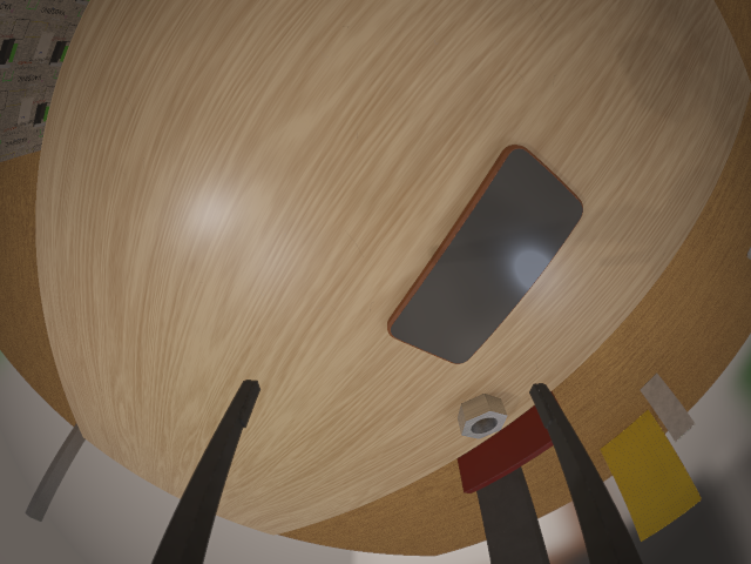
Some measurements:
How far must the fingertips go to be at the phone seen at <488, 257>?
about 10.2 centimetres

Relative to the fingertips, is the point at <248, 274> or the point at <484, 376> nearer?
the point at <248, 274>

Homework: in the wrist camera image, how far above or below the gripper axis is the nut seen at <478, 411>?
down: 11.7 centimetres

